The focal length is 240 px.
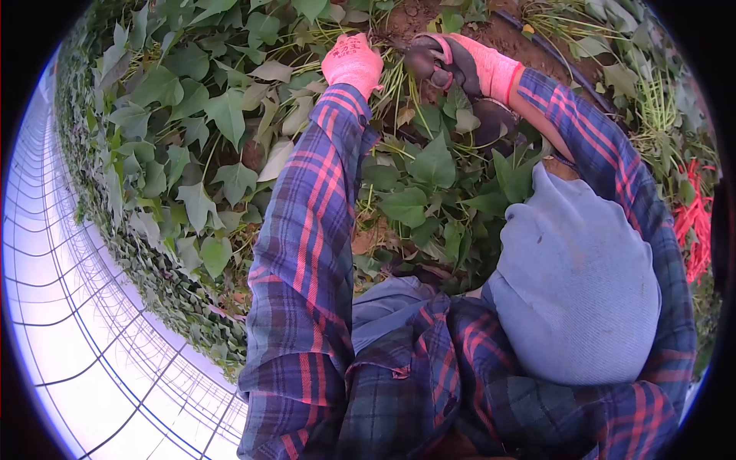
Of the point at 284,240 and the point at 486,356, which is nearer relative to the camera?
the point at 486,356

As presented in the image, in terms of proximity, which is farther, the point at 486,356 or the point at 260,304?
the point at 260,304

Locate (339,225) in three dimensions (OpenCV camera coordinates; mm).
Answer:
(-28, -13, 228)

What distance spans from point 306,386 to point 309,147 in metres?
0.219

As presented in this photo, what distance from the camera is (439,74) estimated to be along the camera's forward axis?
9.57 inches

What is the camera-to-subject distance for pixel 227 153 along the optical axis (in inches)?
21.11

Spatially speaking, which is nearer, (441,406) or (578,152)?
(441,406)

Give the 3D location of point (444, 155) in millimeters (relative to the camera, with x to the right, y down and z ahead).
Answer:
(95, -103, 271)

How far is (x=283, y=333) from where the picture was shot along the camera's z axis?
15.6 centimetres

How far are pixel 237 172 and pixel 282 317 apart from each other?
1.139 feet

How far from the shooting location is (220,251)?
40.3 cm

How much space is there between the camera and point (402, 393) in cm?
15.9

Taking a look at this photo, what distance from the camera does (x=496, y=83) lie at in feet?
0.708

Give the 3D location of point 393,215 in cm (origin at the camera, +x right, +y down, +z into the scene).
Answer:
(3.2, -2.9, 29.9)

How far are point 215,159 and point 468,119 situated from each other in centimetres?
58.7

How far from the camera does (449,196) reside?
36.4 cm

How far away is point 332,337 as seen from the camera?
0.605 feet

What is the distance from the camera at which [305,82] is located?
1.077 ft

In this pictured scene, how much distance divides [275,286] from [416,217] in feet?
0.623

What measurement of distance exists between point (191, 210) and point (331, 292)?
0.381 m

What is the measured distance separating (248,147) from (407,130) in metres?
0.460
